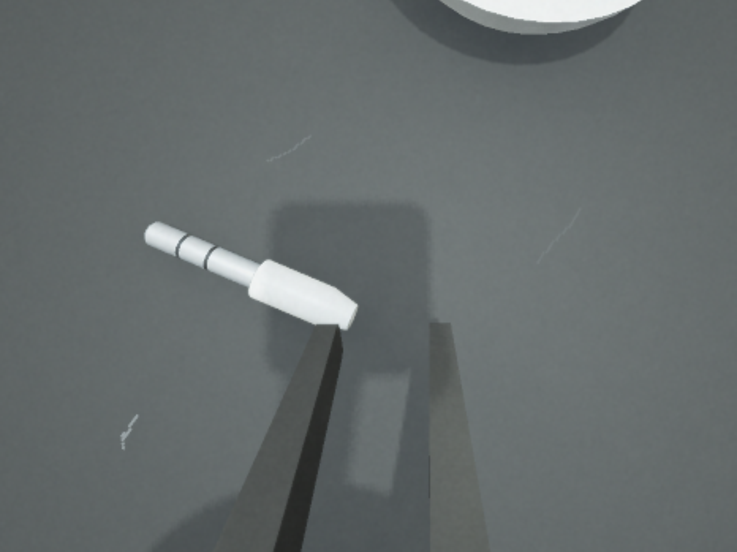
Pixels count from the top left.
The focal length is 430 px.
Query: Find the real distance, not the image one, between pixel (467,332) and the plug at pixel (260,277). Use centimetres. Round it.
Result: 5
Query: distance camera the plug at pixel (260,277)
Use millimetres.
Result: 107
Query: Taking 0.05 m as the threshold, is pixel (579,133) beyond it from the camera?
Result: Yes.
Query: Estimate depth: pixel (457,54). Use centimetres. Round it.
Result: 13
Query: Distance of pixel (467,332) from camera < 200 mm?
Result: Yes.
